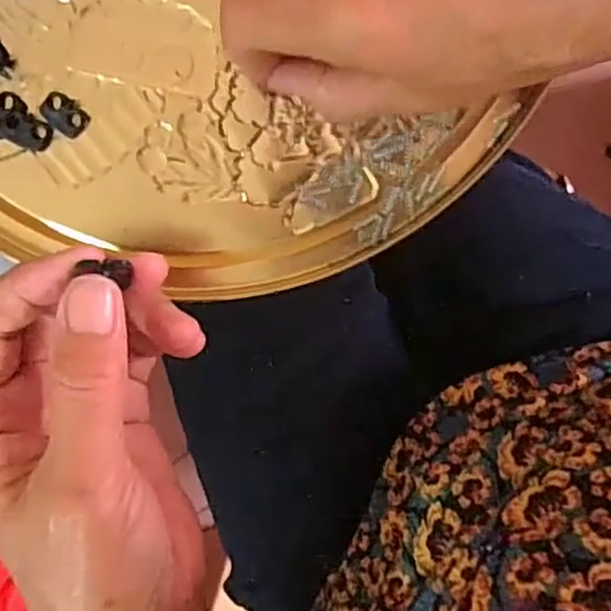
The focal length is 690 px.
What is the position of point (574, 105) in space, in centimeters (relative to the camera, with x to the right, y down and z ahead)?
(38.4, -28.7, 98.8)

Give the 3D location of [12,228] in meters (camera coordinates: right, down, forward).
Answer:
(-0.116, -0.031, 0.269)

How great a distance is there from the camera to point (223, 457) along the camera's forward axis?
42.5cm

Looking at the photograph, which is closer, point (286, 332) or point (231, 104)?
point (231, 104)

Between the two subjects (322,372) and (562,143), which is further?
(562,143)

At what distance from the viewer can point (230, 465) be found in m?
0.425

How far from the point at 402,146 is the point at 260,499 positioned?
24.9 cm

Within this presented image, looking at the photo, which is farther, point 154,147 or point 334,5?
point 154,147

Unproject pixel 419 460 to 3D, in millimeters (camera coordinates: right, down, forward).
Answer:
(56, 76, 353)

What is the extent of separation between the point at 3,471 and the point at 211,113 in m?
0.146

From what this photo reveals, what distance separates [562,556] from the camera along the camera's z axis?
255mm

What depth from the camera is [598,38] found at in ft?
0.606

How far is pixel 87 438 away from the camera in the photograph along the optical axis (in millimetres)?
201

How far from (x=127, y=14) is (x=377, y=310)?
22.5cm

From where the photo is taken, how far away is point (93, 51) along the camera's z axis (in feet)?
0.860

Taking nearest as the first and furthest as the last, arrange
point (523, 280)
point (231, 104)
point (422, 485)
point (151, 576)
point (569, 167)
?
1. point (151, 576)
2. point (231, 104)
3. point (422, 485)
4. point (523, 280)
5. point (569, 167)

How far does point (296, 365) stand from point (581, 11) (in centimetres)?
28.2

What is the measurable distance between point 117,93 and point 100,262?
88mm

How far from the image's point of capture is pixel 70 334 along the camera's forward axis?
0.206 meters

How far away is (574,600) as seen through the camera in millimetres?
241

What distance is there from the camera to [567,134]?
99.7 cm

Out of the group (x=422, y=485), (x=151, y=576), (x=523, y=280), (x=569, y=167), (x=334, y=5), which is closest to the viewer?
(x=334, y=5)

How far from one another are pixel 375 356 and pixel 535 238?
11.5 cm
